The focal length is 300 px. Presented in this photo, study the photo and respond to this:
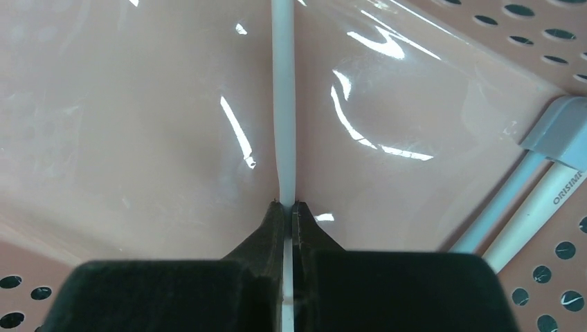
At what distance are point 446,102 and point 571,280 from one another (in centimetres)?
8.9

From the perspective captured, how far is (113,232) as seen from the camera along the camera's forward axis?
0.512ft

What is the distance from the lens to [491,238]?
5.73 inches

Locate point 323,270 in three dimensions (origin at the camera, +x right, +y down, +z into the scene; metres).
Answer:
(0.003, 0.011, 0.033)

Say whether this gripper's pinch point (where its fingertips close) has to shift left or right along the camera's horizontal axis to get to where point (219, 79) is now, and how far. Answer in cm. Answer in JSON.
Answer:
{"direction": "left", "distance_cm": 2.4}

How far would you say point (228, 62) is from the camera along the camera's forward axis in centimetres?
12.5

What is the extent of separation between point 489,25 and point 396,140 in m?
0.05

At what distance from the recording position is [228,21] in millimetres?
120

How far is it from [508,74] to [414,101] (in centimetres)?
3.9

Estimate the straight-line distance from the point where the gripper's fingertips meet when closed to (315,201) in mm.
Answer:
19

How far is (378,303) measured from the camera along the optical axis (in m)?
0.03

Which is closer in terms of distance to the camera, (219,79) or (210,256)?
(219,79)

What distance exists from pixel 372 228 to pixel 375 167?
0.03m

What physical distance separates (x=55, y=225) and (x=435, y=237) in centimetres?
19.7

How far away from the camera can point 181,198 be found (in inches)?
5.82

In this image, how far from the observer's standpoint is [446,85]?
12.5 cm

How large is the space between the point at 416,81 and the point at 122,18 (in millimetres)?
123

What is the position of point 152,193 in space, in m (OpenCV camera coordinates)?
(-0.070, 0.012, 0.147)

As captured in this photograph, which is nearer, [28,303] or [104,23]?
[104,23]

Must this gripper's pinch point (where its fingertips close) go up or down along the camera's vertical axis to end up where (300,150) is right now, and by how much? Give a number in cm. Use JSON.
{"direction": "up", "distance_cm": 2.6}

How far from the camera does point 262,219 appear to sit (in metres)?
0.15

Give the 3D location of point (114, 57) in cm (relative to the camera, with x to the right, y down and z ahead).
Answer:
(-7.6, -4.7, 12.6)

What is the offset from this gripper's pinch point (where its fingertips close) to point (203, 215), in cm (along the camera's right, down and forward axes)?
(-3.8, 0.6, 0.1)

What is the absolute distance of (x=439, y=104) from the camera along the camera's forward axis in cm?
12.8

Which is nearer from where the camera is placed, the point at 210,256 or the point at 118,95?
the point at 118,95
